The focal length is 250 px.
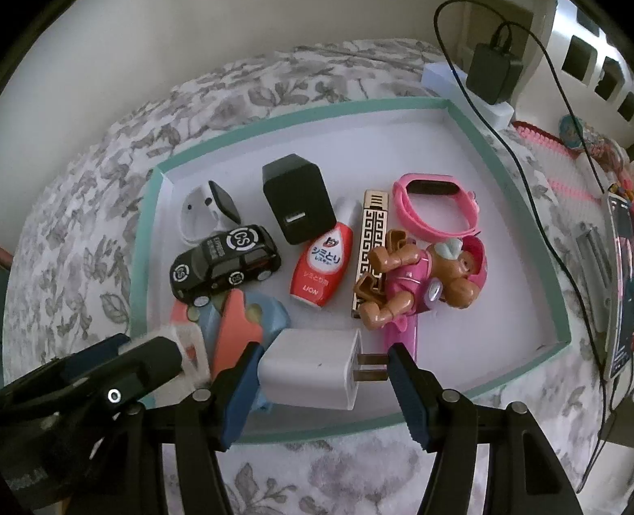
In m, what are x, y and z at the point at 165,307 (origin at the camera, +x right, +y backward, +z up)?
(-0.119, -0.167, -0.037)

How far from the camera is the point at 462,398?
0.065 meters

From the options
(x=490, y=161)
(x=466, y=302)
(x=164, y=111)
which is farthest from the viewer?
(x=164, y=111)

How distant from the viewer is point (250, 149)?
0.211 m

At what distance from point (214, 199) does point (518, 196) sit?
0.216 meters

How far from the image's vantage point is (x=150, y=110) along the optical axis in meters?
0.325

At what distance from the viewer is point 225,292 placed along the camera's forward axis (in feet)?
0.478

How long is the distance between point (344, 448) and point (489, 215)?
0.195 m

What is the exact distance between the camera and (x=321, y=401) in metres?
0.095

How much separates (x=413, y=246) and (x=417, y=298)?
0.026m

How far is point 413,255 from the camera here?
11.4 cm

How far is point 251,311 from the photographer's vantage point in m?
0.135

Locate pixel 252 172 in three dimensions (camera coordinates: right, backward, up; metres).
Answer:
(-0.055, -0.202, 0.074)

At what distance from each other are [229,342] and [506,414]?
0.138 meters

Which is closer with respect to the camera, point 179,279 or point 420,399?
point 420,399

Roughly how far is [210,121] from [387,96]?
205mm

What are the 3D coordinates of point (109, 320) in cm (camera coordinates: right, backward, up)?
(-20.4, -17.6, -5.5)

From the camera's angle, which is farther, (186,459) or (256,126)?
(256,126)

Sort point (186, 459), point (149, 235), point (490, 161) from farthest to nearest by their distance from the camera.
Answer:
1. point (149, 235)
2. point (490, 161)
3. point (186, 459)

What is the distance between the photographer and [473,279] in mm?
110

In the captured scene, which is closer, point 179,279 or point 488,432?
point 488,432

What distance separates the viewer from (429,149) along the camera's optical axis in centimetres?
18.9

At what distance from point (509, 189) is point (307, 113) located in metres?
0.175
